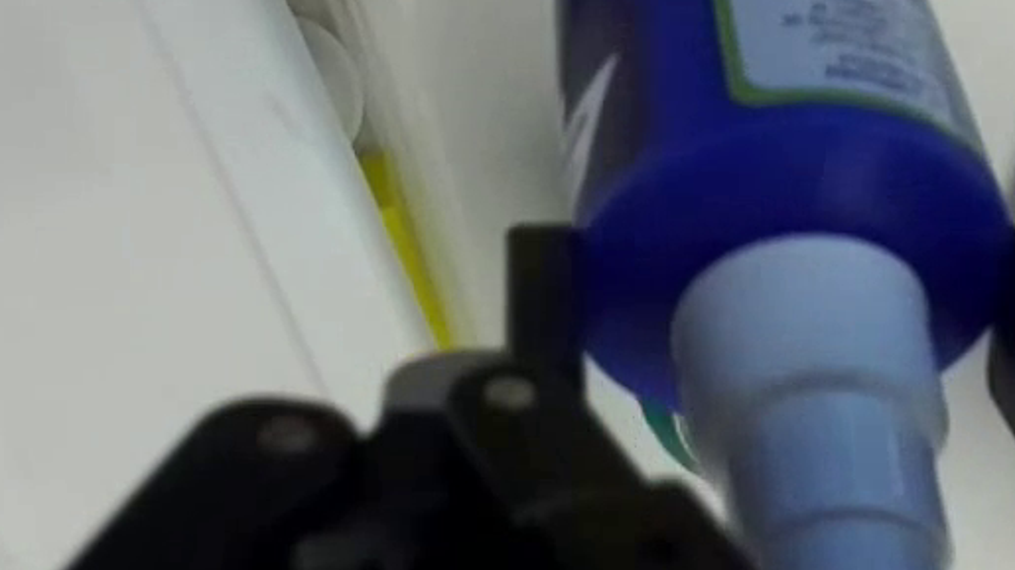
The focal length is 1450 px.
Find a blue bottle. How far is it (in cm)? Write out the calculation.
Location: (785, 190)
Edges: (563, 156), (967, 108)
Apparent size = sqrt((967 - 563)^2 + (156 - 108)^2) = 407 px
Physical size: about 4.7 cm
Depth = focal length * physical size / apparent size = 1450 * 4.7 / 407 = 16.7 cm
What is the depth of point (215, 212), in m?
0.30
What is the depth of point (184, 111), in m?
0.29
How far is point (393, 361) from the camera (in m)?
0.31
